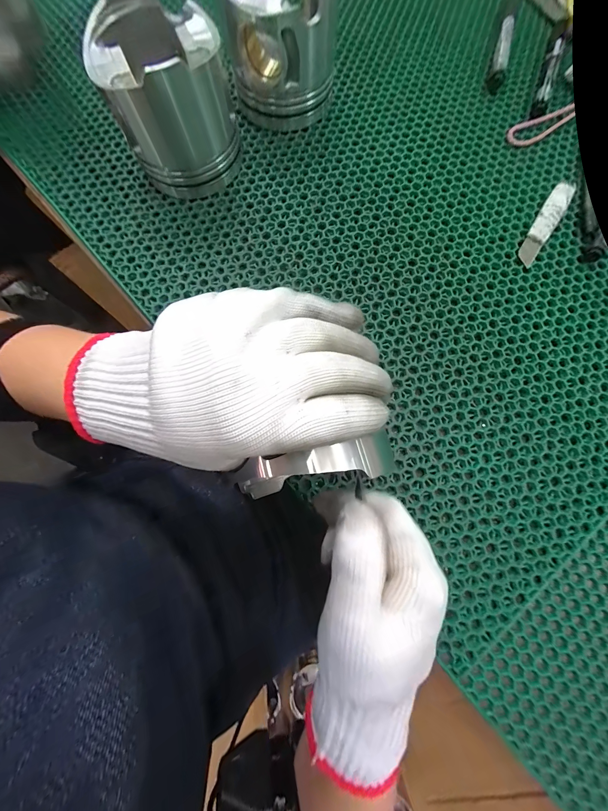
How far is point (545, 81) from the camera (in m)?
0.308
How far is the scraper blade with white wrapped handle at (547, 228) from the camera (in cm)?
28.6
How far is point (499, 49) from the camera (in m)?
0.314
